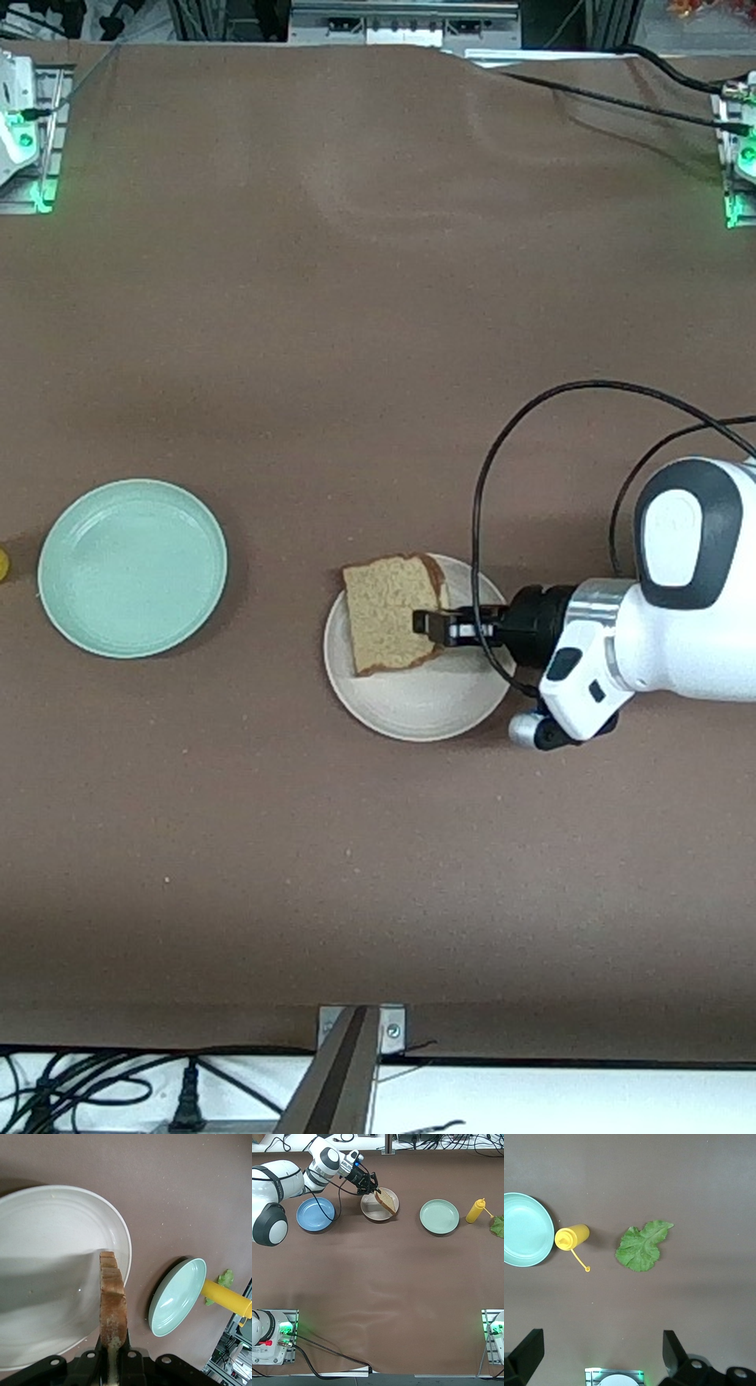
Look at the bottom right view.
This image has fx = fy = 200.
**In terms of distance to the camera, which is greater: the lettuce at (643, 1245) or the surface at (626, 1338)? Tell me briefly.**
The surface at (626, 1338) sits farther back.

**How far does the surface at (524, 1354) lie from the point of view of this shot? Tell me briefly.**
Close to 116 millimeters.

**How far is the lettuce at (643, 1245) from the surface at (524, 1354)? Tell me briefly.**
About 451 millimeters.

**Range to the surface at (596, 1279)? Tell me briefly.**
Looks like 587 millimeters.

